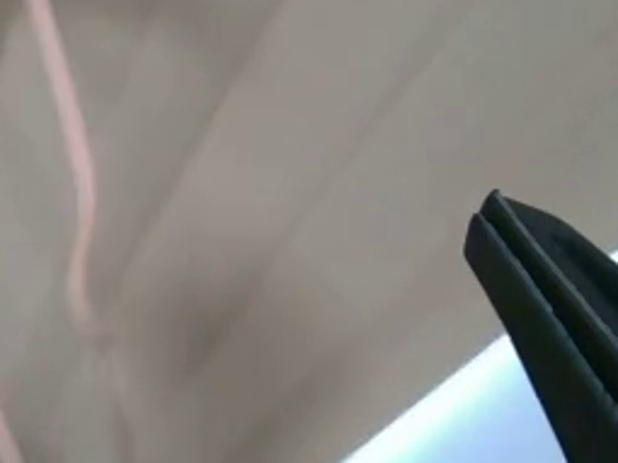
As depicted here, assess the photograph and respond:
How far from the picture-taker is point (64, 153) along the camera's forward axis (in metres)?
0.617

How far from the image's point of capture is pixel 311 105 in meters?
0.623

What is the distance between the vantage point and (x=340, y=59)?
0.596 m

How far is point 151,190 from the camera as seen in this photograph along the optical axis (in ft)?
2.188

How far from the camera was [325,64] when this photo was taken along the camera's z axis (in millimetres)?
596

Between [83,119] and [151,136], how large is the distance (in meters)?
0.057

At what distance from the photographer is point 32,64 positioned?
0.547 m

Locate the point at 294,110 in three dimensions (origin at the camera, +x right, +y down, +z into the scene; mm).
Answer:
(-14, -94, 625)

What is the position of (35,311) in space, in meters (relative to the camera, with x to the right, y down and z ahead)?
(-0.278, 0.082, 0.770)

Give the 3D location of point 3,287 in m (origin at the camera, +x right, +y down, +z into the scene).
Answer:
(-0.297, 0.054, 0.731)

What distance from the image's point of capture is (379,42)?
589 mm

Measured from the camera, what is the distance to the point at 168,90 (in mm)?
591

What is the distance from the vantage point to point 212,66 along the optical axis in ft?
1.909
